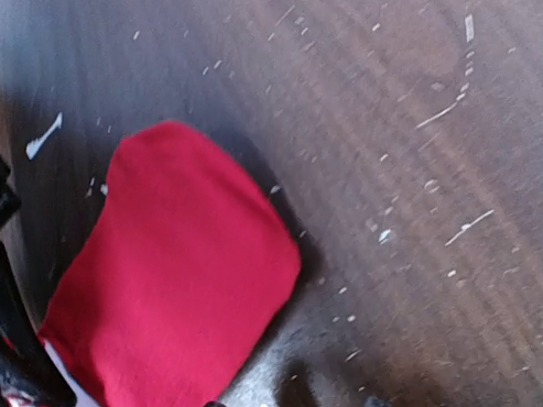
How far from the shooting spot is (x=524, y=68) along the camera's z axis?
10.9 cm

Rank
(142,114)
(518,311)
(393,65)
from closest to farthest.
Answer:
(518,311) < (393,65) < (142,114)

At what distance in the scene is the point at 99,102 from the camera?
0.551ft

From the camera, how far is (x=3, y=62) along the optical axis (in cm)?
22.3

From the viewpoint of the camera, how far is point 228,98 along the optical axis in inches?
5.62

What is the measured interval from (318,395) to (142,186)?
9.3 centimetres

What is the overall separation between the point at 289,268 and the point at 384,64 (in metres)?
0.080

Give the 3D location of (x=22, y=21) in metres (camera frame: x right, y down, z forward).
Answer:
(-0.198, -0.145, 0.229)

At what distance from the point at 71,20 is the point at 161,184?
16.1 centimetres

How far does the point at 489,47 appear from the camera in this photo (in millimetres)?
115

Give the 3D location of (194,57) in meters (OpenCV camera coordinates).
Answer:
(-0.034, -0.064, 0.154)

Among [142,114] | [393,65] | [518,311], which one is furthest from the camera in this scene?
[142,114]

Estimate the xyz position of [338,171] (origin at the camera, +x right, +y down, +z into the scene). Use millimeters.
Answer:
(22, -11, 122)

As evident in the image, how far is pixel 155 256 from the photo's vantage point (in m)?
0.123

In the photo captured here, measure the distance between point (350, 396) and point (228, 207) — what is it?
2.84 inches

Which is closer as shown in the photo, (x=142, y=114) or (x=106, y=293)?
(x=106, y=293)

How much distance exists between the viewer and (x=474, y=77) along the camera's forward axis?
0.375 ft

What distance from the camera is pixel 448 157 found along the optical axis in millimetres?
112

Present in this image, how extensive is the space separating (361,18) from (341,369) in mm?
128

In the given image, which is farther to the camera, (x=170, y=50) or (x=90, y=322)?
(x=170, y=50)

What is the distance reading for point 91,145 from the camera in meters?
0.162

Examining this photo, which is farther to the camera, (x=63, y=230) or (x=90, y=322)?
(x=63, y=230)
